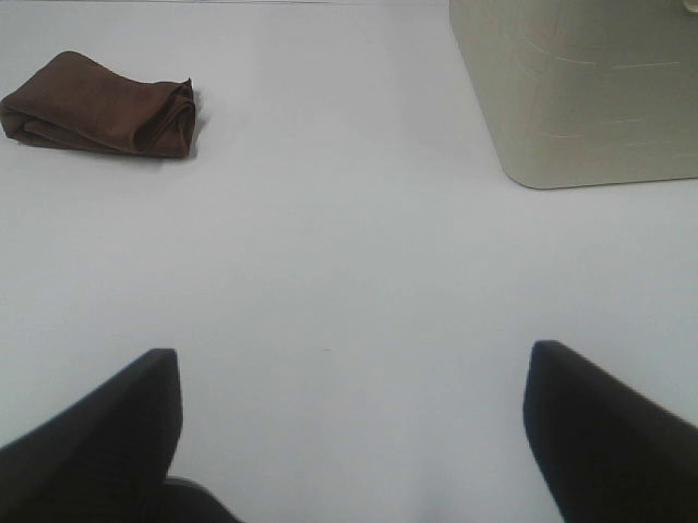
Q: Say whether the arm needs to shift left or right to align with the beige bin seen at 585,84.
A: Right.
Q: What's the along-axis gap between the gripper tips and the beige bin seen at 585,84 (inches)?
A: 11.1 inches.
